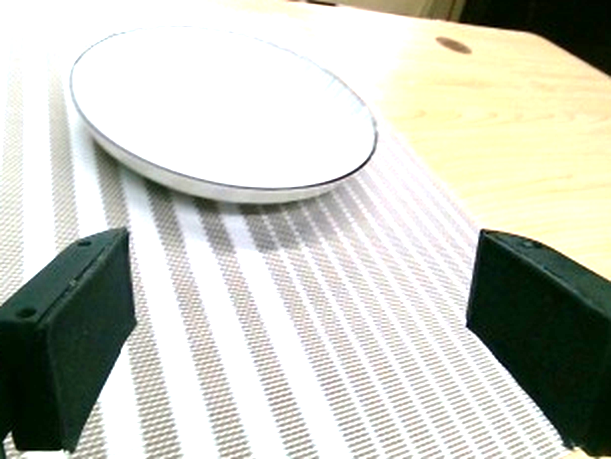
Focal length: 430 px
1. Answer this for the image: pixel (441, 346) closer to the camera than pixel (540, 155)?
yes
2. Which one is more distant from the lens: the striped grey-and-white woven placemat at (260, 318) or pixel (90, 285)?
the striped grey-and-white woven placemat at (260, 318)
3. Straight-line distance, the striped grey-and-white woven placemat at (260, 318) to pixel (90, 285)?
11.8 cm or so.
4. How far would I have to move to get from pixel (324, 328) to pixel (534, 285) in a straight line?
Looks like 12.0 cm.
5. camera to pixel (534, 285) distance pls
That's 7.9 cm.
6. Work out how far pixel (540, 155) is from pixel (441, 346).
approx 26.2 cm
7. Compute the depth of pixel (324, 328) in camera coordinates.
Its depth is about 19.0 cm.
